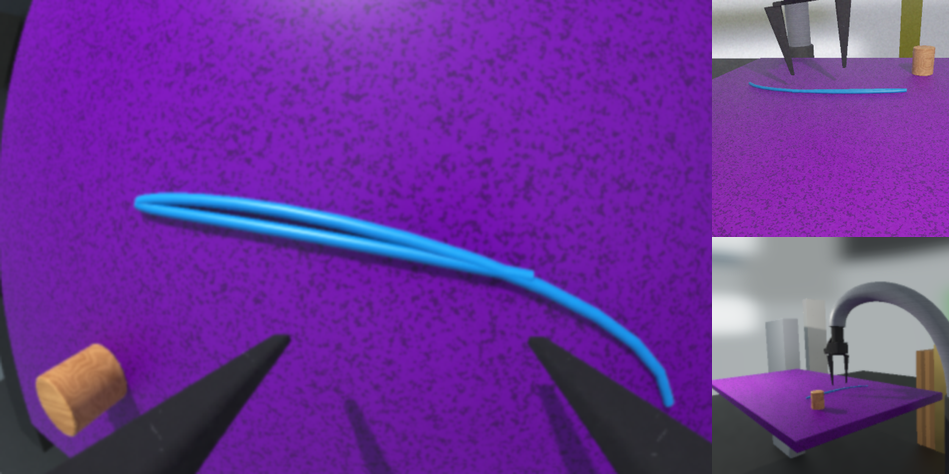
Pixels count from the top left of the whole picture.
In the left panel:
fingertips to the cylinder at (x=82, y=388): 20.7cm
